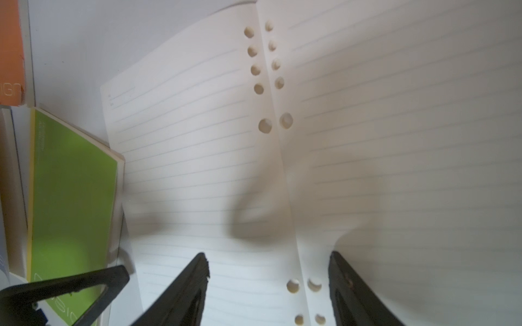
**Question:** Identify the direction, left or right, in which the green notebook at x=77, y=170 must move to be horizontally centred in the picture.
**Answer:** Right.

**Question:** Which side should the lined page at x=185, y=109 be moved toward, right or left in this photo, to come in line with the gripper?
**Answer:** Right.

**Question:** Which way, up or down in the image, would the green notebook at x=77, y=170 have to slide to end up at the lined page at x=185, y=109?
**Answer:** Up.

